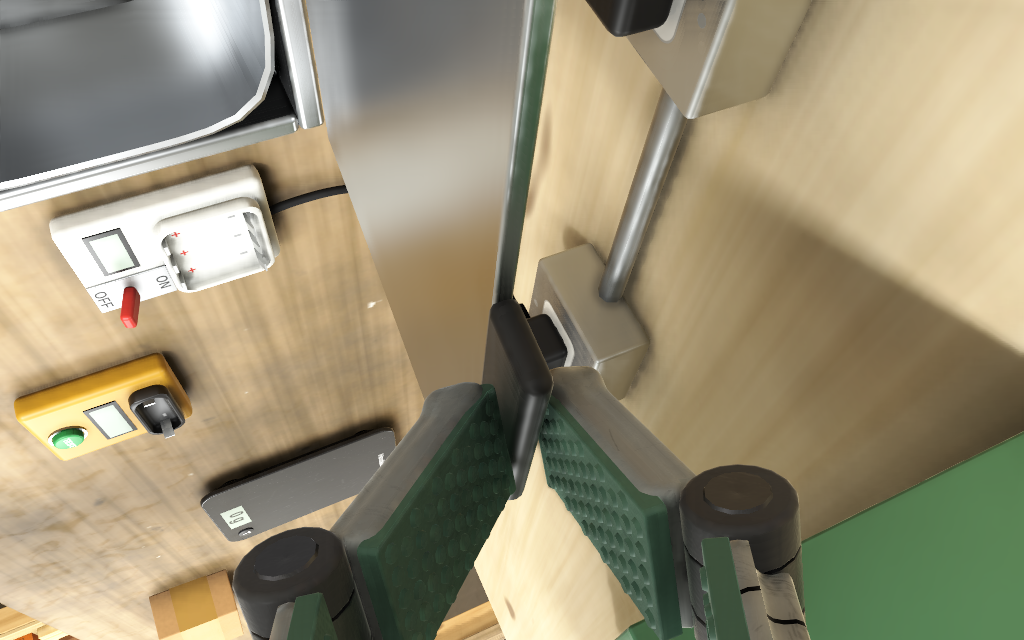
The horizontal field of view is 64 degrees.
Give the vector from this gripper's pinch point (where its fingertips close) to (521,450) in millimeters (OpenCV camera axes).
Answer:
(0, 0, 2)

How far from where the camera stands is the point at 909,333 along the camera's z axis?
30.5cm

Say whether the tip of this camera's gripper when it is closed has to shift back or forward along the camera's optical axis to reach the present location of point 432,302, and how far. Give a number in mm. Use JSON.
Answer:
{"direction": "forward", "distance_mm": 47}

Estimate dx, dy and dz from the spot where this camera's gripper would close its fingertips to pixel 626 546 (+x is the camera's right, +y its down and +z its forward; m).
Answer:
(0.015, 0.009, -0.033)

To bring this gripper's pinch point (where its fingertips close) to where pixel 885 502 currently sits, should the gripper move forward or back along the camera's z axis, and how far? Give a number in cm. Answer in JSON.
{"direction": "forward", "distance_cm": 6.5}

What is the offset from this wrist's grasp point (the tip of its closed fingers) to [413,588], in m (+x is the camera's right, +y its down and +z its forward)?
(-0.017, 0.016, -0.030)

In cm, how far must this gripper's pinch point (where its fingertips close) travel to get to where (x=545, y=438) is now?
0.6

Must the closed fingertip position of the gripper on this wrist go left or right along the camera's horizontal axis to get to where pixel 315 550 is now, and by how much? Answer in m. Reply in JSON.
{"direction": "left", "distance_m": 0.030}

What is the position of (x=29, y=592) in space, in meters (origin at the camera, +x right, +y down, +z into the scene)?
(-0.537, 0.303, 0.914)

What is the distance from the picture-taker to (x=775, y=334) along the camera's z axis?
1.267ft

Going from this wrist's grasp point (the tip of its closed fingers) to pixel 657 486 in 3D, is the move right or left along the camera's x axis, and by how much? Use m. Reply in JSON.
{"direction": "right", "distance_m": 0.019}

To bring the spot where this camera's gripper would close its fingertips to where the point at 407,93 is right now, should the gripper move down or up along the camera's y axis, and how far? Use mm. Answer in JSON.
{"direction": "up", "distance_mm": 70}

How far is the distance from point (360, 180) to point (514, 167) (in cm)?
16.5

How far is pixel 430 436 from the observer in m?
0.142

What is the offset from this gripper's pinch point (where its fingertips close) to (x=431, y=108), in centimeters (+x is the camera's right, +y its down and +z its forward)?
(-1.6, -6.3, -1.0)

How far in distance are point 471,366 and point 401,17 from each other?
0.237 ft

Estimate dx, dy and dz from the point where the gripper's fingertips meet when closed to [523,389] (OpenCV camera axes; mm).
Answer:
(0, -14, -19)

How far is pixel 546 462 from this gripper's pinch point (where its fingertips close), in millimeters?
7

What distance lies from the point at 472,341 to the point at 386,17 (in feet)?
0.217

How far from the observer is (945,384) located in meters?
0.297
